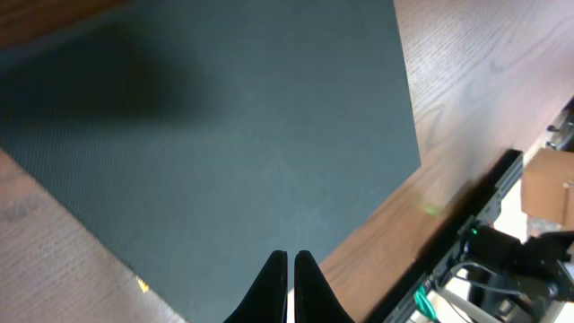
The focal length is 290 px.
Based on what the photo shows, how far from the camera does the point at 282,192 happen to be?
16.8cm

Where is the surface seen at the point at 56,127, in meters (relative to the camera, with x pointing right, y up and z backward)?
(-0.084, 0.012, -0.103)

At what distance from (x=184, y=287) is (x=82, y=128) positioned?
0.090 meters

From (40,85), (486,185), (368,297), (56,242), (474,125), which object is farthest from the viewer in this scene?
(486,185)

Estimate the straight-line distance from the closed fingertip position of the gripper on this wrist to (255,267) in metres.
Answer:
0.084

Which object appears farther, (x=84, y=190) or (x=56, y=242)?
(x=56, y=242)

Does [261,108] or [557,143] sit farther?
[557,143]

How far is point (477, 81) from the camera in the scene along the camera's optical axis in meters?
0.413

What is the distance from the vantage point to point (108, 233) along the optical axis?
122 mm

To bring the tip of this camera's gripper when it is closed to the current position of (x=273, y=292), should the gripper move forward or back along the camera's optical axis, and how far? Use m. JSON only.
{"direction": "back", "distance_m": 0.030}

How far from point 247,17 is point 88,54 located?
2.55 inches

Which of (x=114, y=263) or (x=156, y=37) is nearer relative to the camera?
(x=156, y=37)

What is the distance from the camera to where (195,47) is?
12.1 centimetres

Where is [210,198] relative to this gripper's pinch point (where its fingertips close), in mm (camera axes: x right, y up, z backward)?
(-38, 16, -48)

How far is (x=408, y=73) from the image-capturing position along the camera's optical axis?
32.8 cm

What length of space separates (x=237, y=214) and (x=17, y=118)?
0.096 meters

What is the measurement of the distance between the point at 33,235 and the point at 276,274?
0.185 meters

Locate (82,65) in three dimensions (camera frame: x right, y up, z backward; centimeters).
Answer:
(-7.4, 3.5, -10.3)

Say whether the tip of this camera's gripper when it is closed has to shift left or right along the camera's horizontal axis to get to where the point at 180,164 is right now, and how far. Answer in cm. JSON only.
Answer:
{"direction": "left", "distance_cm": 4.8}

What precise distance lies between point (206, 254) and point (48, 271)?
0.120 metres

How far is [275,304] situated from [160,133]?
0.297ft

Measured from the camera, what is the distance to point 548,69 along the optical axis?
53.8cm

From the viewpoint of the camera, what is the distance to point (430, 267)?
17.65 inches

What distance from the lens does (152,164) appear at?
124 mm

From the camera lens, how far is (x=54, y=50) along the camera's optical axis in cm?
9.8

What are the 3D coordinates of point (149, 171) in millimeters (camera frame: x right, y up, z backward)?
(-60, -4, -124)

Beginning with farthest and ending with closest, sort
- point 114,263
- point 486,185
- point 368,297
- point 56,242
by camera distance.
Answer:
point 486,185
point 368,297
point 114,263
point 56,242
